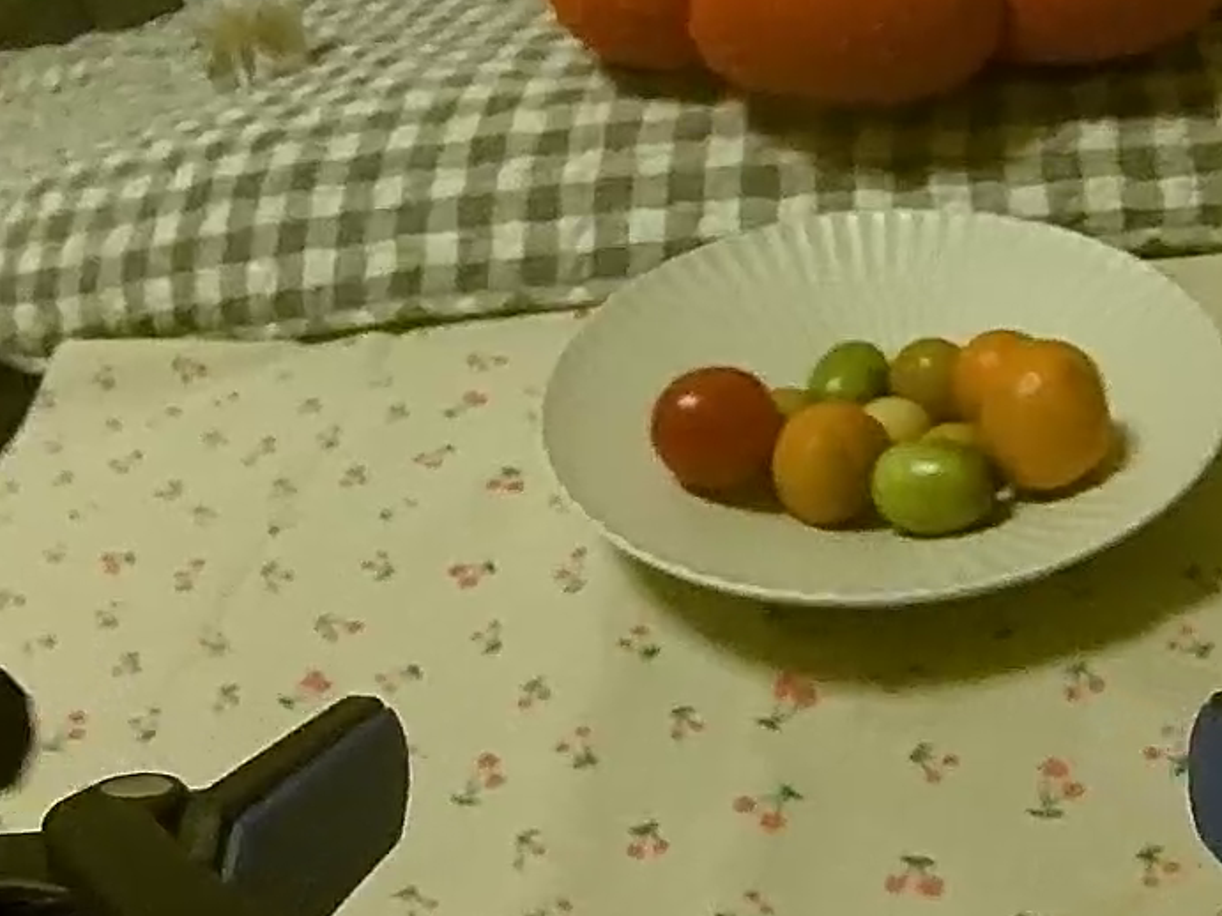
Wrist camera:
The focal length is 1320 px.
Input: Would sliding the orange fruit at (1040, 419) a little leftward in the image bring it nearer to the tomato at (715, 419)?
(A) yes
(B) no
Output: A
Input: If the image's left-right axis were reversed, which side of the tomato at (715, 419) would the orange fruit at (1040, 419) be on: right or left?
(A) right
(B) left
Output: B
